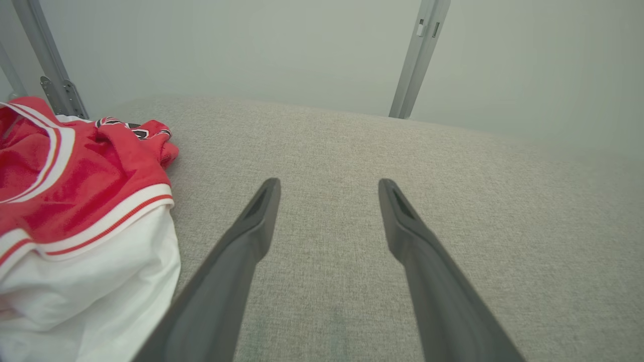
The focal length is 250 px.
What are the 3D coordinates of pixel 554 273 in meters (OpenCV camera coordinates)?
(0.193, 0.085, 0.194)

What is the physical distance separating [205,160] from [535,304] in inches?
12.43

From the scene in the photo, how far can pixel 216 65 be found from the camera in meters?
0.669

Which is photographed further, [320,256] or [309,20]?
[309,20]

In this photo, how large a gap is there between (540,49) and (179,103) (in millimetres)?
853

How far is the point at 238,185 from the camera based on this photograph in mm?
234

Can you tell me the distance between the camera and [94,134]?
202mm

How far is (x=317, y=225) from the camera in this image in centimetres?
20.7

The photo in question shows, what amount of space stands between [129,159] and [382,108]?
0.655 metres

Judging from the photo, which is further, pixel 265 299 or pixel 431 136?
pixel 431 136

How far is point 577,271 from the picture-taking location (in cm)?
19.8

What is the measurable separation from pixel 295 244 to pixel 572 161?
455mm

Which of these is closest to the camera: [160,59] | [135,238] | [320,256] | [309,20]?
[135,238]

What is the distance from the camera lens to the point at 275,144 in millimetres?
297

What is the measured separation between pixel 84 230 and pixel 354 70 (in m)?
0.651

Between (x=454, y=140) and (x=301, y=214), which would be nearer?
(x=301, y=214)

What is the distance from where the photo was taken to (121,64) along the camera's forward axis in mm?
676

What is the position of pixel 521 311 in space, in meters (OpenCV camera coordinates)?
(0.144, 0.101, 0.169)

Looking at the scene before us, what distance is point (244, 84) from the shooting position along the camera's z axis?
0.699m

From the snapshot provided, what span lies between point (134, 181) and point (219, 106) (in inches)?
9.18

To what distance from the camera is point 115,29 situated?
62.1 centimetres

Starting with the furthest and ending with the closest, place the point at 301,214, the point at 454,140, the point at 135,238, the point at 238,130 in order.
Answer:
1. the point at 454,140
2. the point at 238,130
3. the point at 301,214
4. the point at 135,238

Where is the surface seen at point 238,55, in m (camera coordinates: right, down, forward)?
(-0.224, -0.314, 0.652)
